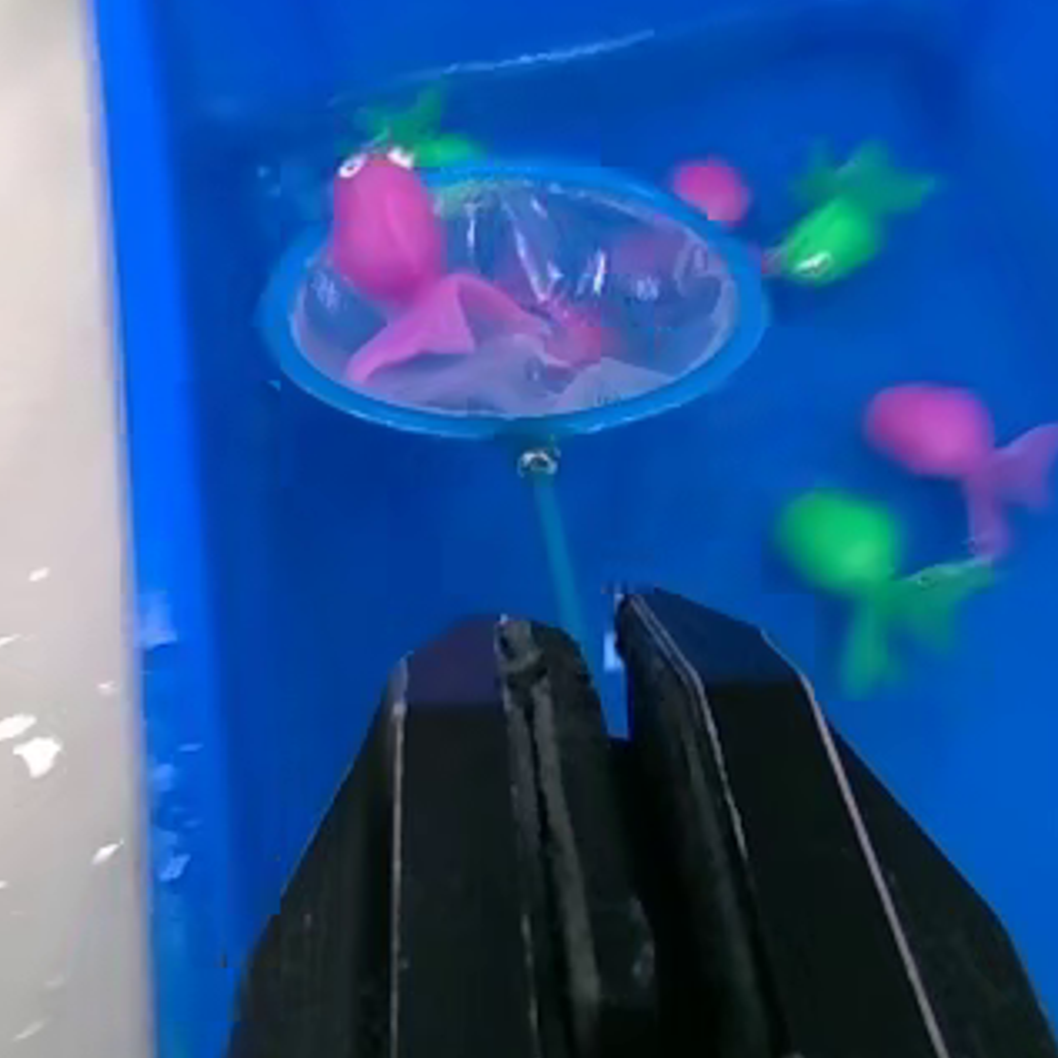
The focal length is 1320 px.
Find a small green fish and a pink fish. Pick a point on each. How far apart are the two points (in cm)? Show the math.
Small green fish: at (395, 125), depth ≈ 28.3 cm
Pink fish: at (936, 432), depth ≈ 23.4 cm
Gap across the image ≈ 12.2 cm
Depth gap = 28.3 - 23.4 = 4.9 cm
Straight-line distance = sqrt(gap across the image^2 + depth gap^2) = sqrt(12.2^2 + 4.9^2) = 13.1 cm
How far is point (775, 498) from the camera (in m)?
0.236
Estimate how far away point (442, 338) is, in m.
0.202
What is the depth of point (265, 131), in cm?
28.3
